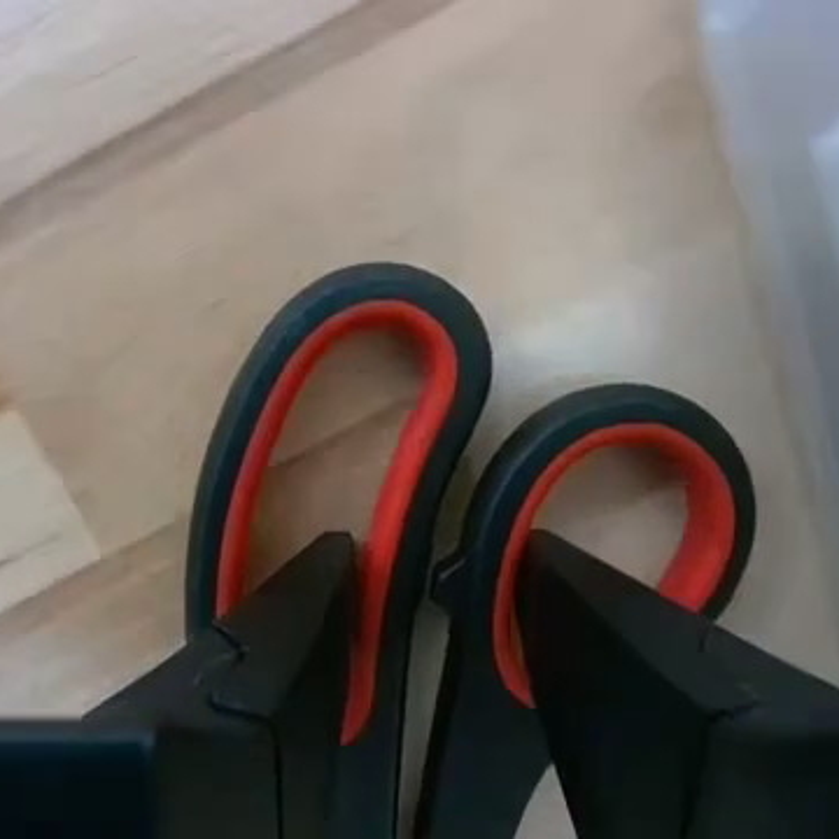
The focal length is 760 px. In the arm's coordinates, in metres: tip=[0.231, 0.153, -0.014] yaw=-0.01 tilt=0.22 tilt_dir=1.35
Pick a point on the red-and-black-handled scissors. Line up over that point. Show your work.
Red-and-black-handled scissors: pixel (488, 753)
Spot straight below the gripper: (437, 558)
Offset right in the picture ≈ 0.006 m
Offset up in the picture ≈ -0.027 m
Picture right, in the arm's axes = (cos(yaw), sin(yaw)) = (cos(-0.01), sin(-0.01)) = (1.000, -0.010)
Picture up, in the arm's axes = (-sin(yaw), cos(yaw)) = (0.010, 1.000)
Move = offset right · picture right + offset up · picture up = 0.006 · (1.000, -0.010) + (-0.027) · (0.010, 1.000) = (0.006, -0.027) m
New position = tip + move = (0.231, 0.153) + (0.006, -0.027) = (0.237, 0.126) m
Distance to move = √(0.006² + (-0.027)²) = 0.028 m
Lined up already (within 0.02 m)? 0.028 ≥ 0.02, so no
